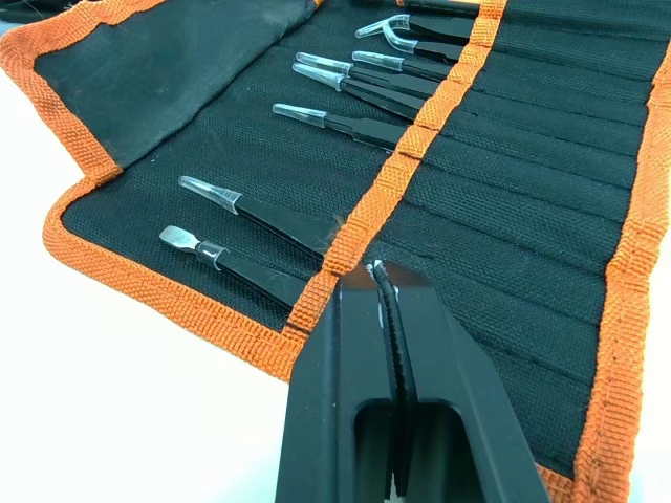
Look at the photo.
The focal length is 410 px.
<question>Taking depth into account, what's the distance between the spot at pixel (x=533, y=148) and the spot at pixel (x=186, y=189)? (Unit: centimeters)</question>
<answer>Estimated: 11.4 cm.</answer>
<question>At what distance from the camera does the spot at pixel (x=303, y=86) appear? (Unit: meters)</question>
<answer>I'd say 0.165 m.</answer>
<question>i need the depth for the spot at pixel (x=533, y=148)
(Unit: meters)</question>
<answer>Somewhere near 0.133 m.</answer>
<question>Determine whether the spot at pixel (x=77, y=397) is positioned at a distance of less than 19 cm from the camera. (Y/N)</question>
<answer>Y.</answer>
